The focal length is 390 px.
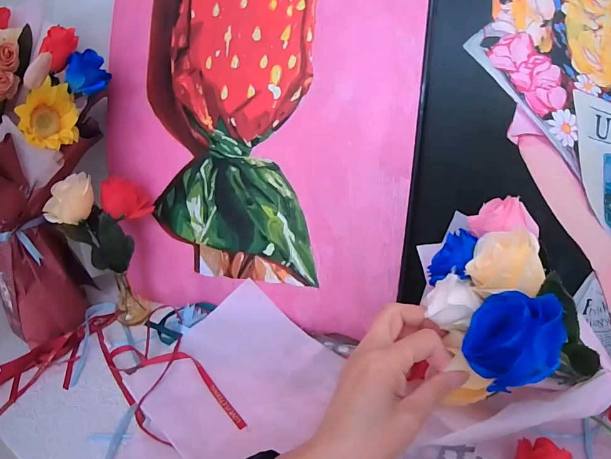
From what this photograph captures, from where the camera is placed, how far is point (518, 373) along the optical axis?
185 millimetres

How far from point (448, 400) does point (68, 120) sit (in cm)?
47.6

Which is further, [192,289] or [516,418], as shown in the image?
[192,289]

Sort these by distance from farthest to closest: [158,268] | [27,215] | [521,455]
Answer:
[158,268], [27,215], [521,455]

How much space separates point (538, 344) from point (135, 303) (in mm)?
515

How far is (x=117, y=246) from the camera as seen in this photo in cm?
47.1

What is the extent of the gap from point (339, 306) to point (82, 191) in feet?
1.14

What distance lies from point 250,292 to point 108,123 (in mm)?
325

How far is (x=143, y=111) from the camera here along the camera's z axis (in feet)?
1.55

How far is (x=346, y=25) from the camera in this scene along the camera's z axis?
0.37m

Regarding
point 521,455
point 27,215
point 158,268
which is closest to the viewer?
point 521,455

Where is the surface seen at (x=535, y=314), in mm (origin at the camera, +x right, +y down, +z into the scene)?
(130, 47, 187)

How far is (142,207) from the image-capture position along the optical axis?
47.6cm

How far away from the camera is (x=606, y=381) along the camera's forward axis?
0.24m

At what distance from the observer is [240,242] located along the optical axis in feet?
1.58

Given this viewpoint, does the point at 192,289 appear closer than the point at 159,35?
No

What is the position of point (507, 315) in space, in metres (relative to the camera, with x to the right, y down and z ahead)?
(0.118, 0.049, 0.198)

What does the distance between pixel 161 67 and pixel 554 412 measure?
55.7 cm

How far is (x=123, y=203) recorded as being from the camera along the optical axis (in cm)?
45.2

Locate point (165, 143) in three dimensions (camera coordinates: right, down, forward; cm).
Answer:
(-18.6, -11.5, 47.6)

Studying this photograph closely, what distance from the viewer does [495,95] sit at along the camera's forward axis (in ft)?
1.15

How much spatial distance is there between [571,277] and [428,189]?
0.21 meters
